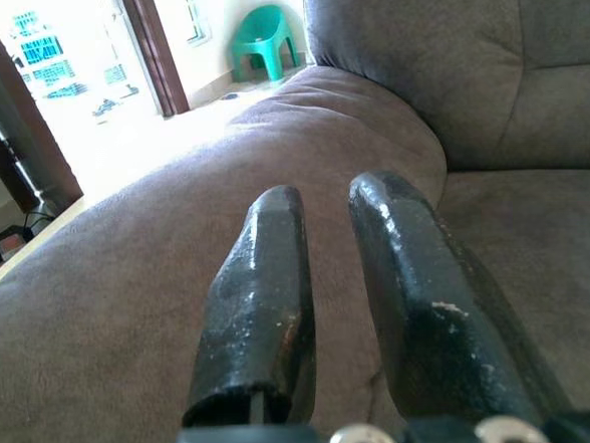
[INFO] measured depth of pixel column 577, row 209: 418mm
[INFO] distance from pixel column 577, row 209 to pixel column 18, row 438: 494mm
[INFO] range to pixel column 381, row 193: 79mm
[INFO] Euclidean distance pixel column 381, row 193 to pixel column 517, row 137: 508mm
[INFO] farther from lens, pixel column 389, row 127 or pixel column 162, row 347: pixel column 389, row 127
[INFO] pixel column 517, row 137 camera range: 505mm
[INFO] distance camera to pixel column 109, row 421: 200mm
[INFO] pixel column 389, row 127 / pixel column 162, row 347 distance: 374mm
